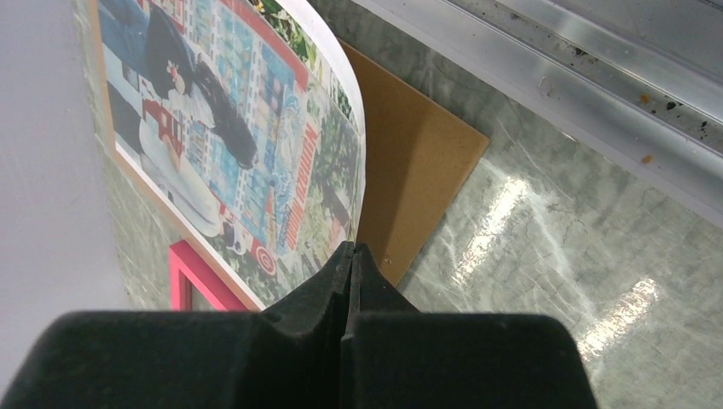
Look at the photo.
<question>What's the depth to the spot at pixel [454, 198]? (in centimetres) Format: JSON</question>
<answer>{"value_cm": 19}</answer>
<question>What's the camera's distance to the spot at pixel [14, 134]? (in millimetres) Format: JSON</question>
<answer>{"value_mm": 436}</answer>
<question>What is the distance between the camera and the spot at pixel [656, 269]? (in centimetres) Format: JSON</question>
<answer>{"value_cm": 15}</answer>
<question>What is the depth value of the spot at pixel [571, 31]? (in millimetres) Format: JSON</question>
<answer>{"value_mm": 153}</answer>
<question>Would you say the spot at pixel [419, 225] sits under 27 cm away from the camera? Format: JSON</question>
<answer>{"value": true}</answer>
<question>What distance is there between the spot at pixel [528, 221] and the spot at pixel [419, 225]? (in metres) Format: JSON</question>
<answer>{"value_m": 0.06}</answer>
